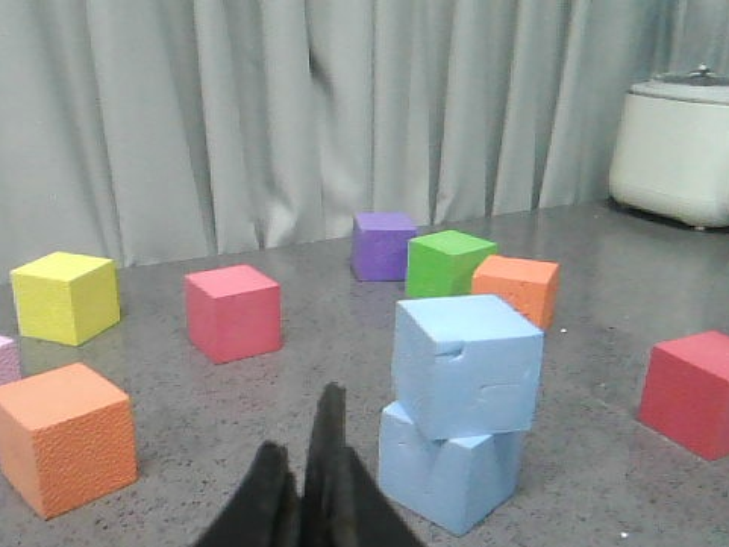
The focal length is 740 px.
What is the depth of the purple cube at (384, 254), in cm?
81.7
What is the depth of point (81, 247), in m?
0.80
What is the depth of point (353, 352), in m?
0.64
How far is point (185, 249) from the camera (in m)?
0.85
